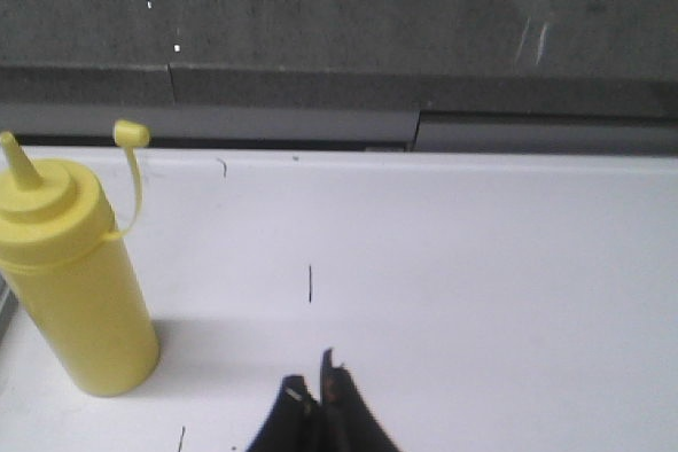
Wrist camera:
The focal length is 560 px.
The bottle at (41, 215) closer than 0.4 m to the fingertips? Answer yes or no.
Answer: Yes
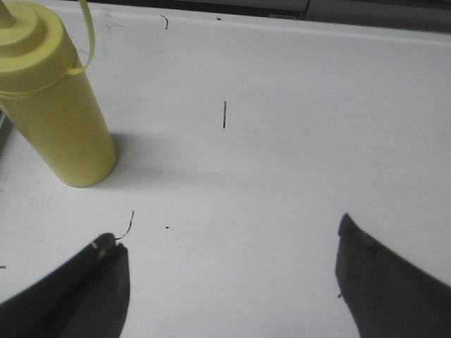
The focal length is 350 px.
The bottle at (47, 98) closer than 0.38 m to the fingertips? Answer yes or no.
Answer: Yes
